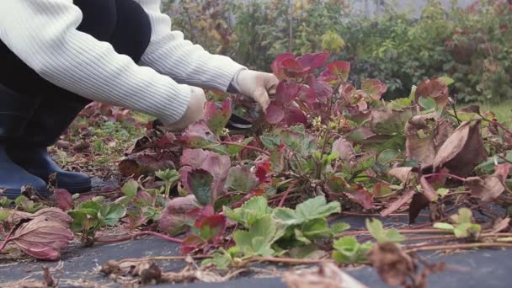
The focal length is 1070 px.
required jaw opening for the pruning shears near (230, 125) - 0.05 m.
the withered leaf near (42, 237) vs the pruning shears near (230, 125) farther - The pruning shears.
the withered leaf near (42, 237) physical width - 0.07 m.
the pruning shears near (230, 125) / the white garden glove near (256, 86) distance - 0.10 m.
